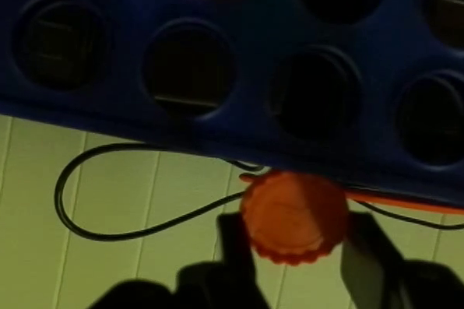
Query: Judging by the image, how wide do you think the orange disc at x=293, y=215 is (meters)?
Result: 0.029 m
